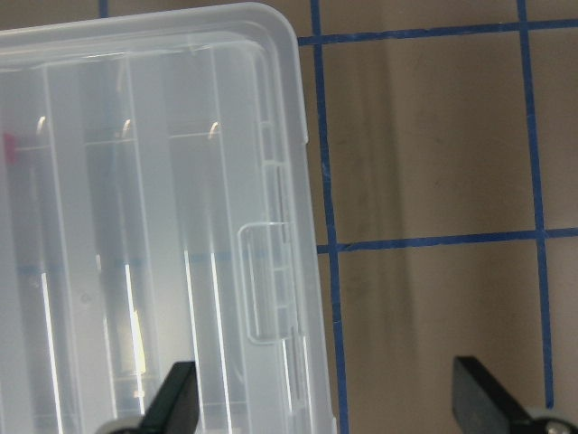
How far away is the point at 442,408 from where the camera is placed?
0.48 meters

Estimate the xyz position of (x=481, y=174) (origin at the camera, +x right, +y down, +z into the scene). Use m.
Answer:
(0.214, -0.046, 0.476)

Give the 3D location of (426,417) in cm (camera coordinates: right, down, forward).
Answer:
(15.2, 23.3, 47.8)

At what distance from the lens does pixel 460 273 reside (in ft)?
1.56

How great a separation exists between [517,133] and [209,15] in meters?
0.36

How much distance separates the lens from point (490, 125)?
475 mm

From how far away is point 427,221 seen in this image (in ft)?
1.56

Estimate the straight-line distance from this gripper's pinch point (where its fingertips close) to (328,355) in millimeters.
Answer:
333

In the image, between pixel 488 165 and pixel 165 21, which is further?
pixel 488 165

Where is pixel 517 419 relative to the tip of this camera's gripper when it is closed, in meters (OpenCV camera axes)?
(0.048, -0.006, -0.051)

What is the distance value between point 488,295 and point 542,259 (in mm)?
74

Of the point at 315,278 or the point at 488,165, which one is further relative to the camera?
the point at 488,165

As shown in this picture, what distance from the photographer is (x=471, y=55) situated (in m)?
0.47

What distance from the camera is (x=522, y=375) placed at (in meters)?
0.48

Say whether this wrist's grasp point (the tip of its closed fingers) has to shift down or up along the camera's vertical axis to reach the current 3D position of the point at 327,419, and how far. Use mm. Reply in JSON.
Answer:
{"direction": "down", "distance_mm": 92}

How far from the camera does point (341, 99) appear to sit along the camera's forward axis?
47.5 cm

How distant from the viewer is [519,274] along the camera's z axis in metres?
0.48

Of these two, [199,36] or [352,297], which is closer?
[199,36]

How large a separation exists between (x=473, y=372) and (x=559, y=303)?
1.400 ft

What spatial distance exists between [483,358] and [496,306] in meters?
0.06

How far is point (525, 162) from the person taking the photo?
0.47 meters

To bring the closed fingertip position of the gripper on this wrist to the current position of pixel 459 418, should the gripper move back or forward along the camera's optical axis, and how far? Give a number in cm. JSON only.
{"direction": "back", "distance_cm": 1.9}

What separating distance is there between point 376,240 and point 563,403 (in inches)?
11.29

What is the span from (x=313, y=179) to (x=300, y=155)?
0.18m

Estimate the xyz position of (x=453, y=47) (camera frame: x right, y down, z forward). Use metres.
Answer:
(0.181, -0.190, 0.474)
